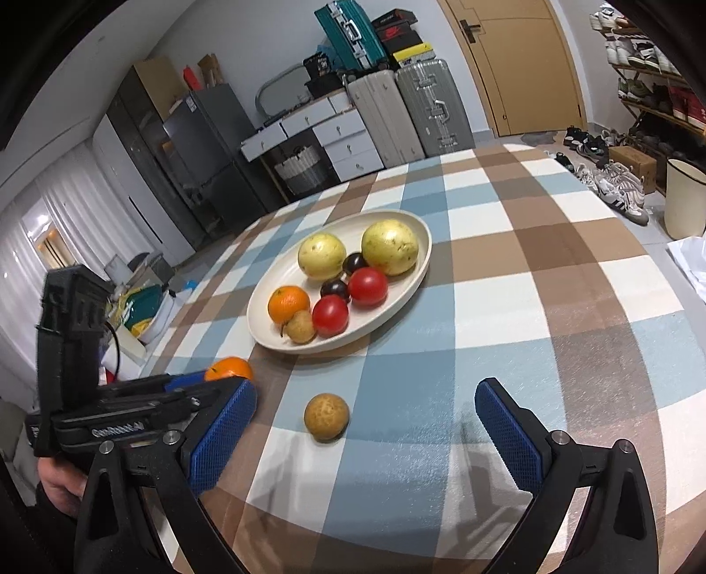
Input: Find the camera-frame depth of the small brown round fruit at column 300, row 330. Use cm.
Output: 21.5cm
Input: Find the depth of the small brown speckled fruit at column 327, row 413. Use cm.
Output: 14.8cm
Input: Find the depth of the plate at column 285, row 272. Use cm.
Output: 31.9cm
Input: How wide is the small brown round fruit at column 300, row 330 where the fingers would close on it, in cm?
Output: 2.3cm
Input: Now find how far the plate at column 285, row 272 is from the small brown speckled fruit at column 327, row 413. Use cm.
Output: 21.4cm
